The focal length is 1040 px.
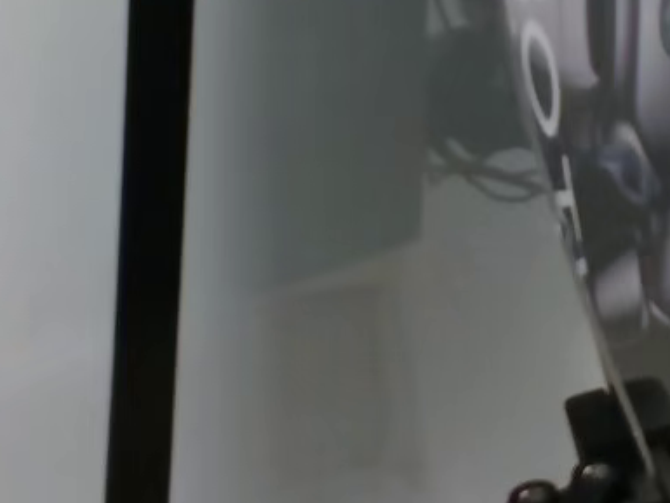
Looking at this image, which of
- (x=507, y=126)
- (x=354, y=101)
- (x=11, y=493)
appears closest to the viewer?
(x=11, y=493)

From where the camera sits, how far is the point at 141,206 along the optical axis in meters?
0.198

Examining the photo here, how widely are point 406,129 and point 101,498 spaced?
11.1 cm

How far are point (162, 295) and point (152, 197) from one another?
0.019 metres

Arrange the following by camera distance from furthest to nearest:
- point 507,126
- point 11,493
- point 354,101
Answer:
point 507,126 > point 354,101 > point 11,493

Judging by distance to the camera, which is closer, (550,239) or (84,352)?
(84,352)

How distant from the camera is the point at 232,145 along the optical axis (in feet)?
0.696

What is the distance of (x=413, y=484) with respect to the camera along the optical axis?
27.4 cm

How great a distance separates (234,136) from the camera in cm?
21.2

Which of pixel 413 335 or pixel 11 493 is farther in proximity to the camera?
pixel 413 335

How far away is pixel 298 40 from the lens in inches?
8.75

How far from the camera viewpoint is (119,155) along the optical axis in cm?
19.2

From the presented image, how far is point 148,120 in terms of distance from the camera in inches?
7.71

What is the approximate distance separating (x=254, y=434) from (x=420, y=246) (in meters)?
0.067

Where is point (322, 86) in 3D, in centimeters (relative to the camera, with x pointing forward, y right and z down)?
(23.0, -0.3, -3.7)

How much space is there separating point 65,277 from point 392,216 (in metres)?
0.091

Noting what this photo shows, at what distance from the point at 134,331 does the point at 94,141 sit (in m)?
0.037

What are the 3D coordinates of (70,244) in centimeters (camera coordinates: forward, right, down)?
(18.8, -4.7, -0.1)

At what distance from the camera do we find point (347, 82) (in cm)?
23.5

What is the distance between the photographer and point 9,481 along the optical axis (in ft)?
0.607

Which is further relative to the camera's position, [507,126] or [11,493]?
[507,126]

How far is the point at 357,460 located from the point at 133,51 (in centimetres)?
11.6

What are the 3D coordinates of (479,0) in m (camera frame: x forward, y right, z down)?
(0.269, 0.038, -0.065)
